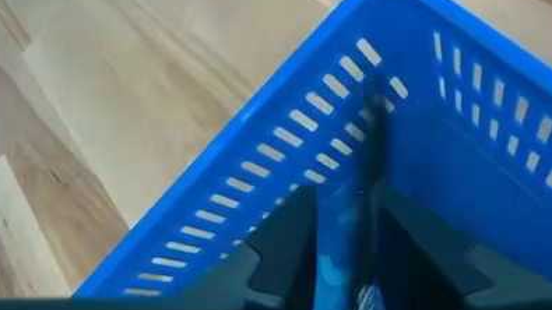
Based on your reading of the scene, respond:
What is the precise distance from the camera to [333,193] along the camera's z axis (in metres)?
0.157

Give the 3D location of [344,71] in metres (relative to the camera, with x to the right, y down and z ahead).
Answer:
(0.020, -0.024, 0.126)

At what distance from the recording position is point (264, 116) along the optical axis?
4.87 inches

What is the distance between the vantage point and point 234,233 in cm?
15.3

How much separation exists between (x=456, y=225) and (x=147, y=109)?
14.9 cm

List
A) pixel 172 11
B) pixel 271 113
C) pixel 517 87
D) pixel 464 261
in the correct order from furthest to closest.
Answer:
1. pixel 172 11
2. pixel 271 113
3. pixel 517 87
4. pixel 464 261

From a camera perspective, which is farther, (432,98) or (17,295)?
(17,295)

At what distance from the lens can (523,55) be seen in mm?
89

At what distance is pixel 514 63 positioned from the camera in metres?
0.090

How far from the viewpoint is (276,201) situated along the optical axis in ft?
0.497

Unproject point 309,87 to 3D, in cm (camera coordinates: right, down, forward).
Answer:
(0.9, -1.9, 12.4)

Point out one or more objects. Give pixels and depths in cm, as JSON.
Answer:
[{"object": "slim blue pen", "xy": [355, 292], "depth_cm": 14.8}]

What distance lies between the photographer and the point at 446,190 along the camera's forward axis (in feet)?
0.465

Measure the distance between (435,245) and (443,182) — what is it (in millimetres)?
75

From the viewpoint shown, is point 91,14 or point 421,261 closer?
point 421,261

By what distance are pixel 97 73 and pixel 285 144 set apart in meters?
0.152

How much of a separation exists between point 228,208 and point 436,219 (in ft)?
0.240

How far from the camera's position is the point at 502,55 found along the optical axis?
3.62 inches
